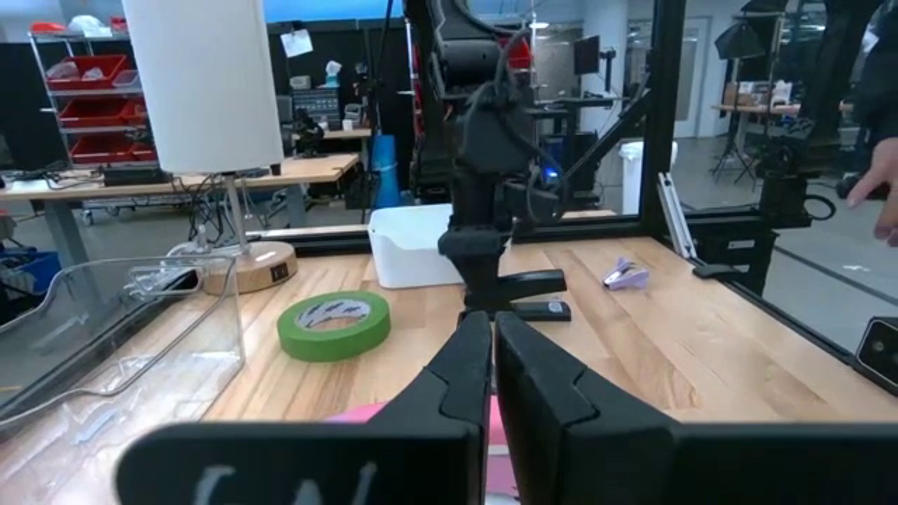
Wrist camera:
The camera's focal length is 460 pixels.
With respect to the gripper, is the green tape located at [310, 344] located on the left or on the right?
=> Left, I think.
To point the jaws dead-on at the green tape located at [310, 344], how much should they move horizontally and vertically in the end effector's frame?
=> You'd move 15.2 centimeters left and 17.9 centimeters down.
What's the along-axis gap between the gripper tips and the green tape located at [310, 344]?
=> Close to 29.6 centimeters.
